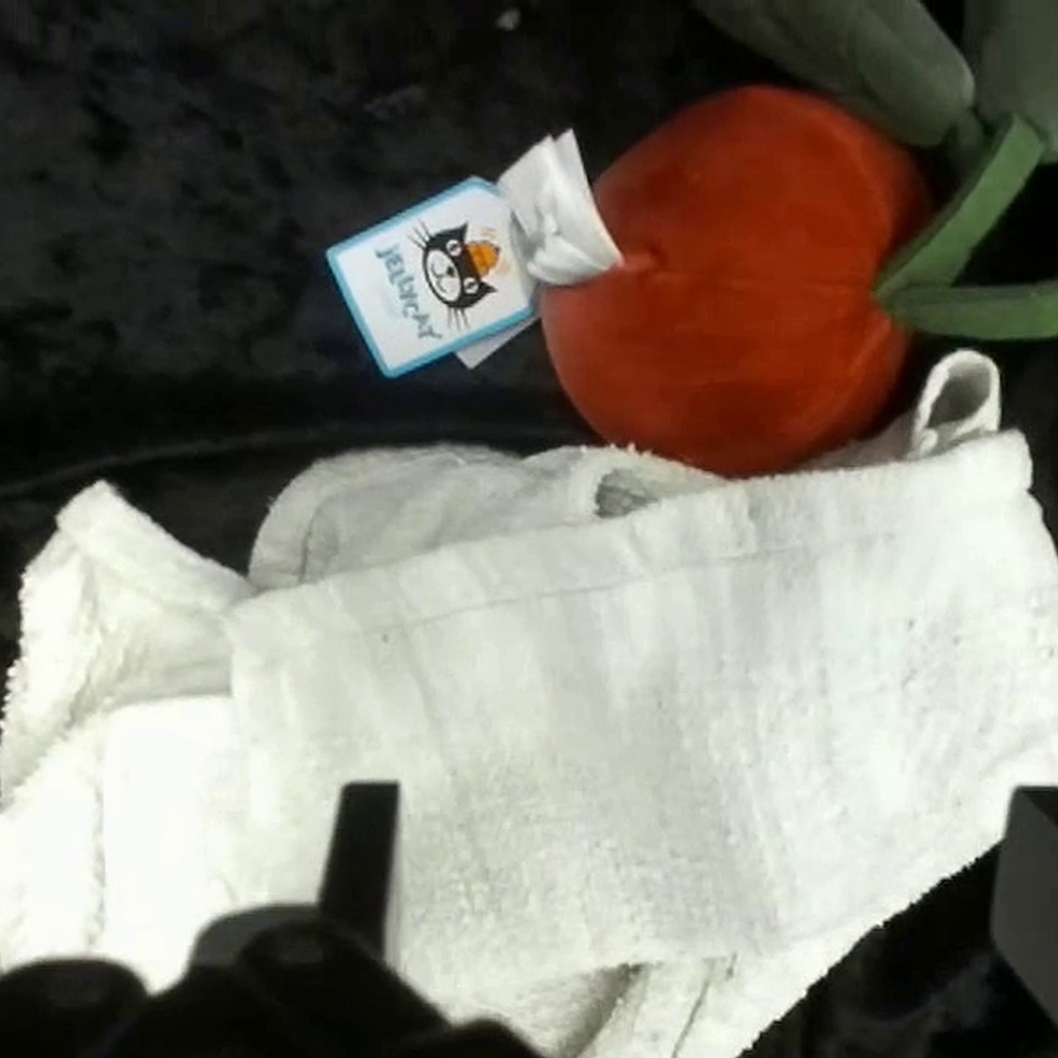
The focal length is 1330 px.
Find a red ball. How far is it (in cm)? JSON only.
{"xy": [724, 342], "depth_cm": 25.0}
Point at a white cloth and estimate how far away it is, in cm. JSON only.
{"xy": [700, 688], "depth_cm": 26.6}
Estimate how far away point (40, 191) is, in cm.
30.5
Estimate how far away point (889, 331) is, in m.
0.256
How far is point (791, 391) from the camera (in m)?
0.254
